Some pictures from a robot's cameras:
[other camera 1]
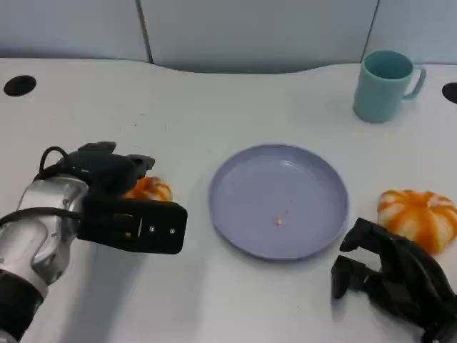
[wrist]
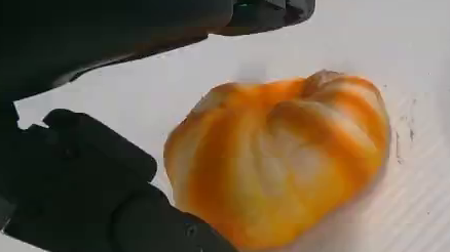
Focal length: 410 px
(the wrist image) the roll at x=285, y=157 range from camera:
165 millimetres
